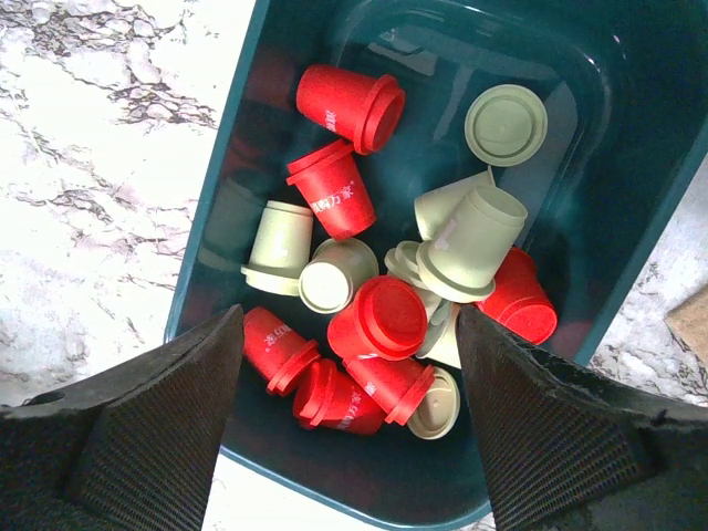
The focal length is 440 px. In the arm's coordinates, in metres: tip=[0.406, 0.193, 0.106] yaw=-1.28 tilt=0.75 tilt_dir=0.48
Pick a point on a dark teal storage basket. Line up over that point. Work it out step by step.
Dark teal storage basket: at (615, 69)
Where the gripper would land: (356, 300)
Error right in the image: about 0.108 m
Error up in the image: about 0.098 m
Image right, in the arm's axes = (cos(yaw), sin(yaw)) = (cos(-1.28), sin(-1.28)) = (0.287, -0.958)
Image up, in the arm's axes = (-sin(yaw), cos(yaw)) = (0.958, 0.287)
Move = error right * image right + error up * image up = 0.108 * (0.287, -0.958) + 0.098 * (0.958, 0.287) = (0.125, -0.075) m
New position = tip + move = (0.406, 0.193) + (0.125, -0.075) = (0.531, 0.118) m
Distance to move = sqrt(0.125^2 + (-0.075)^2) = 0.146 m
Lined up to begin with (within 0.02 m)? 0.146 >= 0.02, so no
